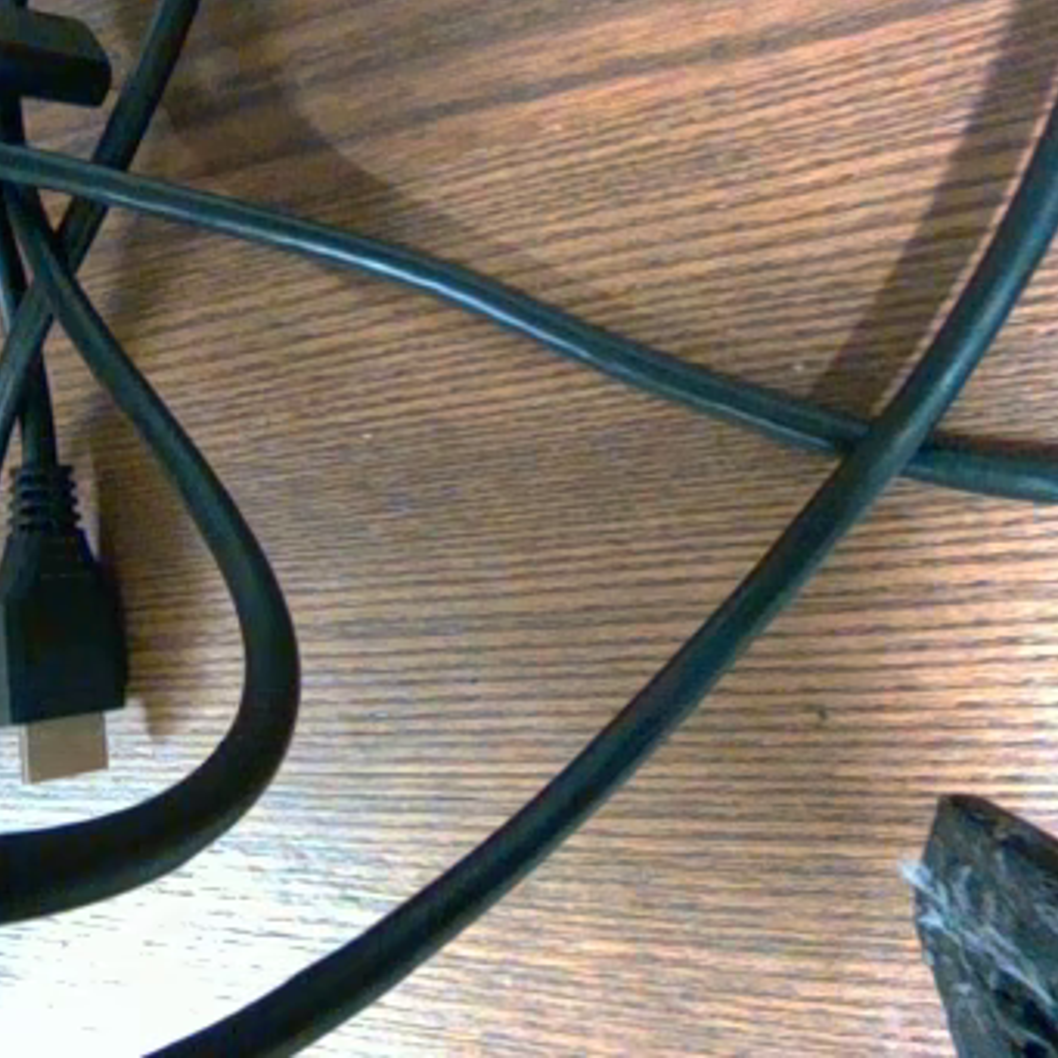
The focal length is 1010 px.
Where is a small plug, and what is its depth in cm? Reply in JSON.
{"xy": [54, 634], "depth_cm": 16.5}
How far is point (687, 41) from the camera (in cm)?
13.6
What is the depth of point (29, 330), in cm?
16.3
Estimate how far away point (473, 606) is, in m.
0.148
